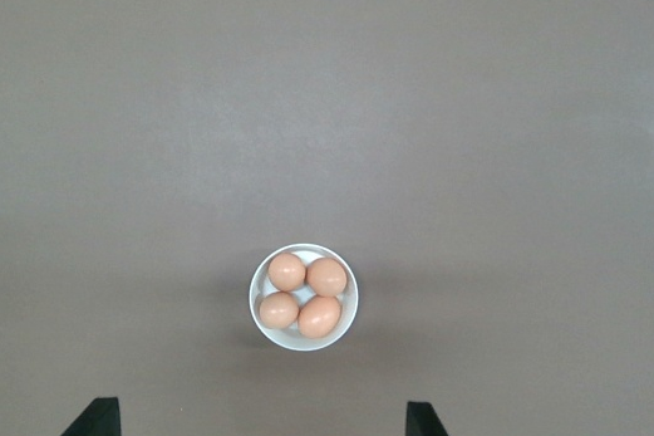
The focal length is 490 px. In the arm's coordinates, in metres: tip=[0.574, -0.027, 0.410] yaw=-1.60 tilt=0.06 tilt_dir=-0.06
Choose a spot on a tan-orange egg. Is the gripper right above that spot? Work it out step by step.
Tan-orange egg: pixel (286, 269)
Going straight down, the gripper lands at: (286, 272)
Gap right in the image ≈ 0.001 m
Gap up in the image ≈ 0.003 m
Image right, in the arm's axes = (cos(yaw), sin(yaw)) = (cos(-1.60), sin(-1.60)) = (-0.029, -1.000)
Image up, in the arm's axes = (-sin(yaw), cos(yaw)) = (1.000, -0.029)
Move = gap right · image right + gap up · image up = 0.001 · (-0.029, -1.000) + 0.003 · (1.000, -0.029) = (0.003, -0.001) m
Target = tip + move = (0.574, -0.027) + (0.003, -0.001) = (0.577, -0.028) m
Length of the move = √(0.003² + (-0.001)²) = 0.003 m
Lined up (within 0.02 m)? 0.003 < 0.02, so yes
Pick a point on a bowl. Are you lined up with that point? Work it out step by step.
Bowl: pixel (289, 338)
Going straight down, the gripper lands at: (286, 272)
Gap right in the image ≈ 0.002 m
Gap up in the image ≈ -0.076 m
Image right, in the arm's axes = (cos(yaw), sin(yaw)) = (cos(-1.60), sin(-1.60)) = (-0.029, -1.000)
Image up, in the arm's axes = (-sin(yaw), cos(yaw)) = (1.000, -0.029)
Move = gap right · image right + gap up · image up = 0.002 · (-0.029, -1.000) + (-0.076) · (1.000, -0.029) = (-0.076, 0.000) m
Target = tip + move = (0.574, -0.027) + (-0.076, 0.000) = (0.498, -0.027) m
Length of the move = √((-0.076)² + 0.000²) = 0.076 m
Lined up (within 0.02 m)? 0.076 ≥ 0.02, so no
